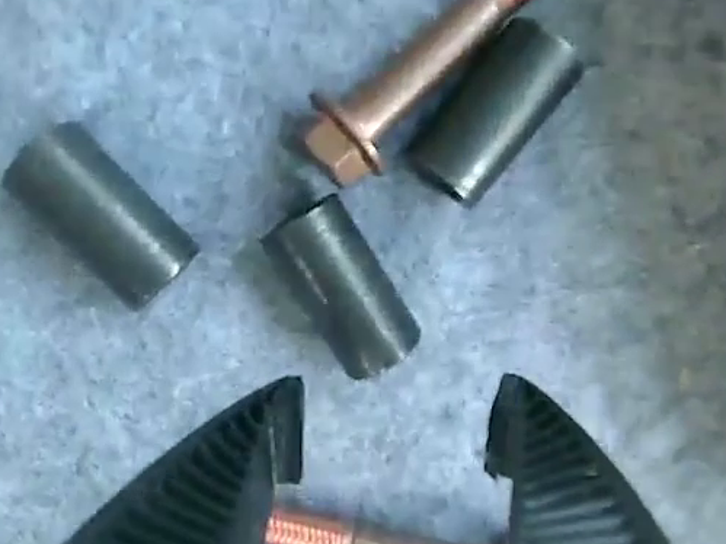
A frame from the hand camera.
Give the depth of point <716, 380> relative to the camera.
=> roughly 160 mm
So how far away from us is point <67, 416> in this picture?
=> roughly 143 mm
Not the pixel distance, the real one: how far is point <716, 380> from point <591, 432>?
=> roughly 33 mm
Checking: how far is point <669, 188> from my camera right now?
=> roughly 153 mm
